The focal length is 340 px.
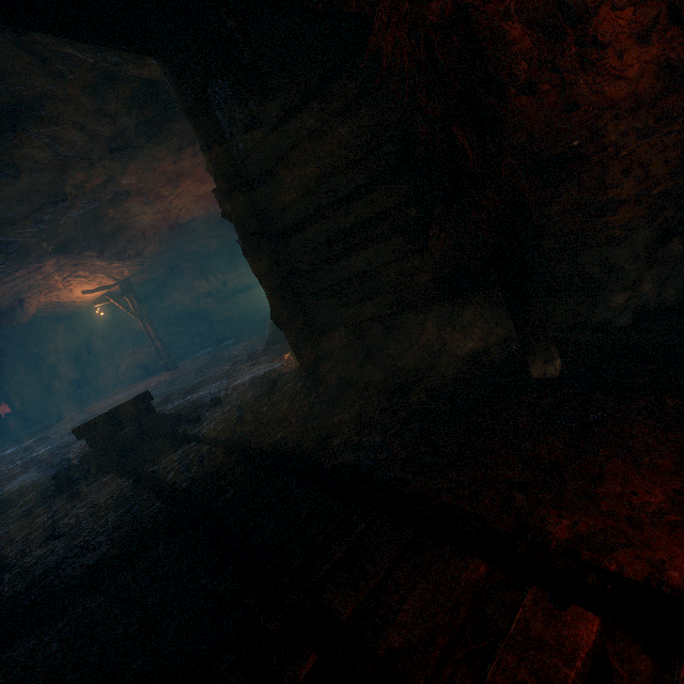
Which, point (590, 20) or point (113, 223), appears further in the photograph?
point (113, 223)

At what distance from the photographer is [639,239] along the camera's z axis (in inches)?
114

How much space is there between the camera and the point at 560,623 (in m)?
1.21

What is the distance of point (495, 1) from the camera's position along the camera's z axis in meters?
2.46

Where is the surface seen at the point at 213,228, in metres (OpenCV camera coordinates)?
(-5.70, -5.04, 15.15)

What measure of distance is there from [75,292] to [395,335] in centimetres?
1609

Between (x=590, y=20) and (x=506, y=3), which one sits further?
(x=506, y=3)

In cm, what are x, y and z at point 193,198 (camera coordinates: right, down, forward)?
(-450, -437, 1041)

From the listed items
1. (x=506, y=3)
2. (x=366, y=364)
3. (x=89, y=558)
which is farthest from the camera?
(x=366, y=364)

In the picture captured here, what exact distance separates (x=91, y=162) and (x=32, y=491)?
5.74 m

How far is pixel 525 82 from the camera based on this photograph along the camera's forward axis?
8.56 feet

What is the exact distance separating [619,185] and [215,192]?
4.35 metres

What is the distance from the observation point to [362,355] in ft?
14.0

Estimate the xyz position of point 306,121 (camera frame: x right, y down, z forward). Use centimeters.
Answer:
(-36, -223, 345)

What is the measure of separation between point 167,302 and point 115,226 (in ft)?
44.3

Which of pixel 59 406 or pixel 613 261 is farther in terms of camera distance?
pixel 59 406

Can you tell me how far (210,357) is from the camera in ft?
49.0

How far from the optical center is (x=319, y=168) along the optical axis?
383cm

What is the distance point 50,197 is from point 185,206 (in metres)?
4.22

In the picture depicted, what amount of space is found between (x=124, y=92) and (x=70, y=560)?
6.15 m

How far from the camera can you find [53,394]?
1995 centimetres

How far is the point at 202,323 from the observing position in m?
22.4

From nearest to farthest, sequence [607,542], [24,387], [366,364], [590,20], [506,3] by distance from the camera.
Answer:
[607,542] < [590,20] < [506,3] < [366,364] < [24,387]
